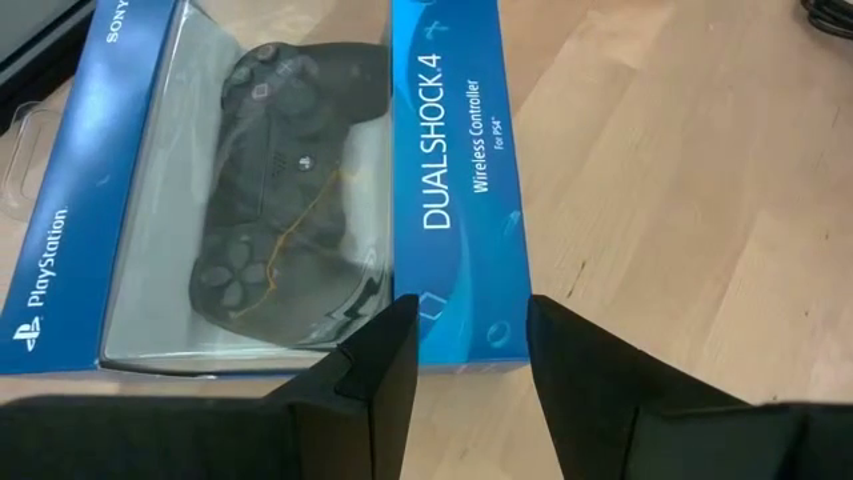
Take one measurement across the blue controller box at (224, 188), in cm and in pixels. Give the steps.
Real size ≈ 18.1 cm
Edge pixels: (41, 188), (517, 188)
Size in pixels = 517 - 41 = 476 px
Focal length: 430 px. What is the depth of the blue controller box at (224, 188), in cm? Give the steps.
Distance = focal length × real size / size in pixels = 430 × 18.1 / 476 = 16.4 cm
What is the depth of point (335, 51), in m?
0.210
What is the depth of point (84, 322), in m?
0.147
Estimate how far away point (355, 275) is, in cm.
17.6
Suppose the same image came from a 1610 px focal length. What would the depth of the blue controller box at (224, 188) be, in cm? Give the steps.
Distance = focal length × real size / size in pixels = 1610 × 18.1 / 476 = 61.2 cm
